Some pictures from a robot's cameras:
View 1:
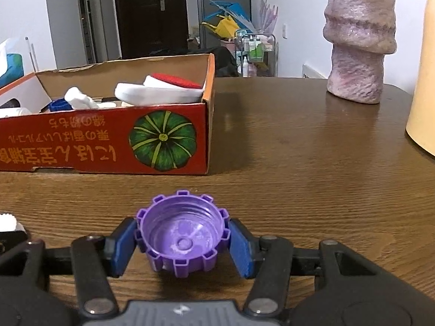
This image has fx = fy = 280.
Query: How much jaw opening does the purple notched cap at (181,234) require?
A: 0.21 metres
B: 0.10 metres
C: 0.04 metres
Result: C
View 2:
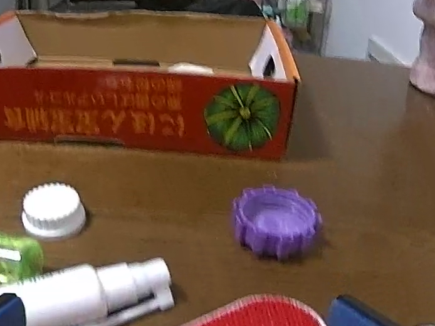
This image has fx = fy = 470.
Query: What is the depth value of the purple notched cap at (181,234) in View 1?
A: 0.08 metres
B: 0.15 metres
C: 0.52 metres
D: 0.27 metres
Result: B
